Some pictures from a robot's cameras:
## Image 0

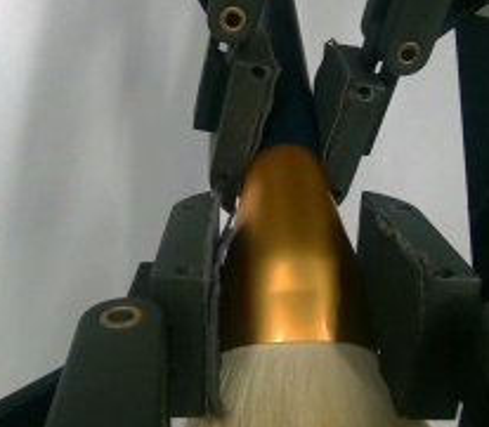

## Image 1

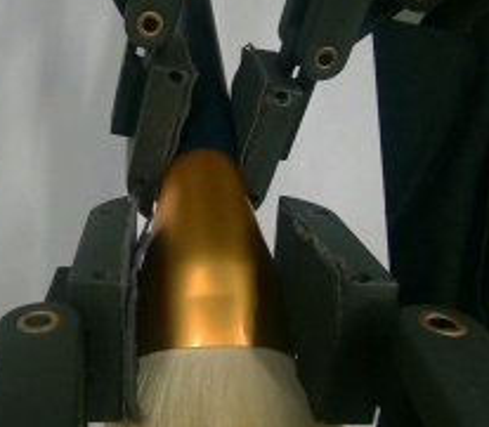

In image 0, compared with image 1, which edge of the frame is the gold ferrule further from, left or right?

Left.

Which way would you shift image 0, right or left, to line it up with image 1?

Left.

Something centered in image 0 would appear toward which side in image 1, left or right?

Left.

